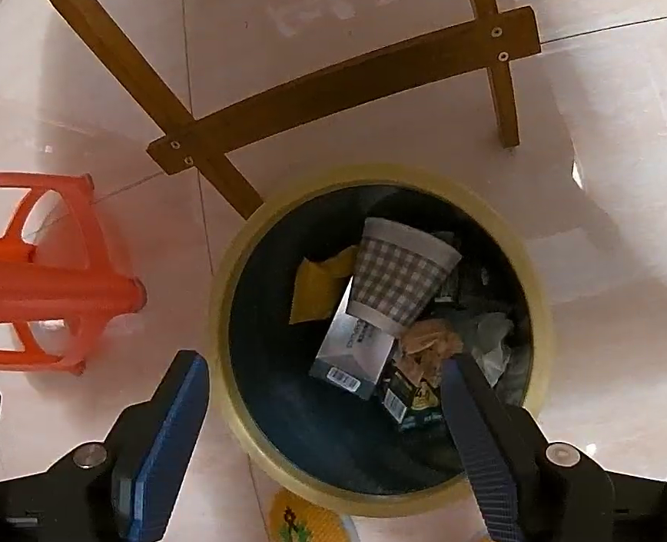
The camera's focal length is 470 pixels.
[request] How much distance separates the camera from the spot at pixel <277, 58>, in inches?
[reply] 27.2
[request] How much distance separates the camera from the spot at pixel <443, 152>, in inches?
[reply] 22.4
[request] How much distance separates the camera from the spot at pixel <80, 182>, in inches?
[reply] 32.0
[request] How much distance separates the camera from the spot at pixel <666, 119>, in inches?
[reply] 18.0
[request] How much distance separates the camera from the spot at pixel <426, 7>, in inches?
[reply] 23.8
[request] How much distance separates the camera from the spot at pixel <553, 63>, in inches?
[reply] 20.2
